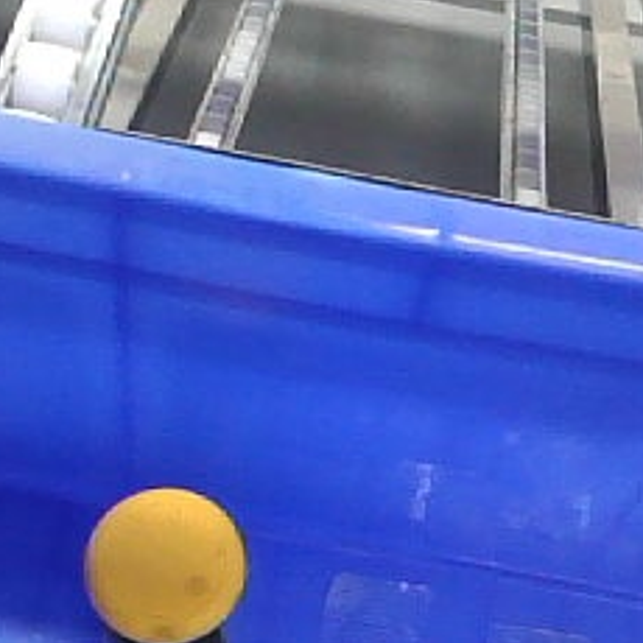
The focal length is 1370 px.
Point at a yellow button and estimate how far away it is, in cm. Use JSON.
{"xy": [169, 554], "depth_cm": 33.3}
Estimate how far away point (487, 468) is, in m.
0.364
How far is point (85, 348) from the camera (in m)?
0.347
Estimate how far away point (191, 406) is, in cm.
36.1
